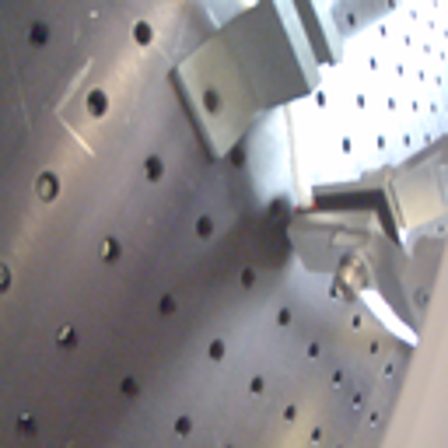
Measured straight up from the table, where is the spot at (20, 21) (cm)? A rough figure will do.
0 cm
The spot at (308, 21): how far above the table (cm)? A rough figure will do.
2 cm
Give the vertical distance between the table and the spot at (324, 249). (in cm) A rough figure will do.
3 cm
